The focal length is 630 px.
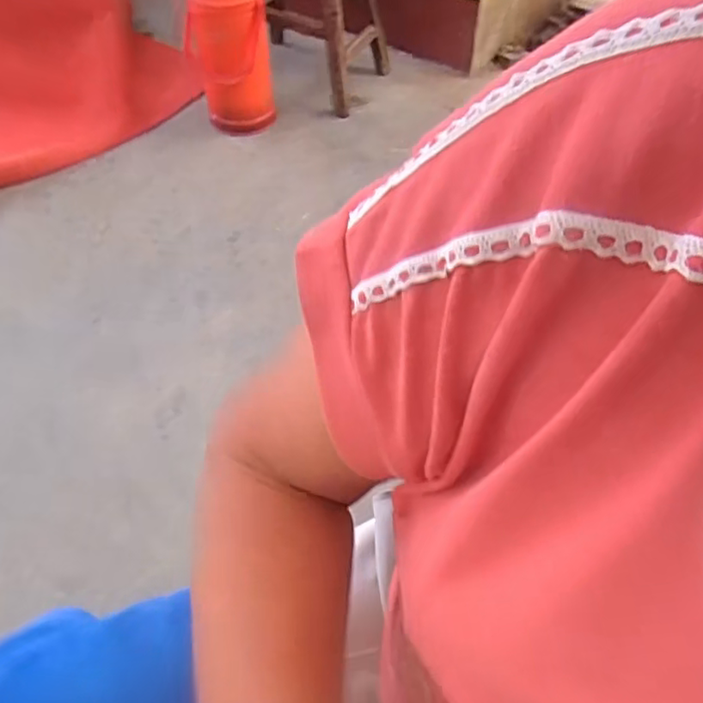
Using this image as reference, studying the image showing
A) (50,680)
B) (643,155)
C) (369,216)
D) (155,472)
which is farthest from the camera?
(155,472)

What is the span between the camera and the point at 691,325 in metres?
0.15

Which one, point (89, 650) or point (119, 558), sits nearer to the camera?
point (89, 650)

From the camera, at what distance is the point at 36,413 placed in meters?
1.03

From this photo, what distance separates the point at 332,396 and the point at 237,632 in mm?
108

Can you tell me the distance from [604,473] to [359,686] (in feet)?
0.97

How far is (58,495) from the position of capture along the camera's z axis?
92.2 centimetres

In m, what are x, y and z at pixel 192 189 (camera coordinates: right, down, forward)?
(-0.340, -0.347, 1.370)

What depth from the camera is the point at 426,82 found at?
1.60 metres

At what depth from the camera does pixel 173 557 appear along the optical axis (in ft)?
2.72

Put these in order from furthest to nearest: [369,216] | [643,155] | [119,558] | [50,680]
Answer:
[119,558], [50,680], [369,216], [643,155]

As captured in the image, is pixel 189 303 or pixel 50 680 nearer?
pixel 50 680

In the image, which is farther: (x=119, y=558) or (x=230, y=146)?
(x=230, y=146)

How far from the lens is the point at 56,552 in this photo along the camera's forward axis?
2.807 ft

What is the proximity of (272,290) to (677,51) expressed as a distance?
105.4 cm

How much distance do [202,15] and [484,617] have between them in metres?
1.41

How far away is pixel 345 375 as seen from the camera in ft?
0.81

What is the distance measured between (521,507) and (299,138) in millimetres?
1369

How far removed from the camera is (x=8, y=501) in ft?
3.02

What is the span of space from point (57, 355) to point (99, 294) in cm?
14.2

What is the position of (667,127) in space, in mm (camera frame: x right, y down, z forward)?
(78, -55, 153)

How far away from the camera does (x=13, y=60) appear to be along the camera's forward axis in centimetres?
157.8

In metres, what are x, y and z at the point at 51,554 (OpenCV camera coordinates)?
(-0.404, 0.275, 0.853)
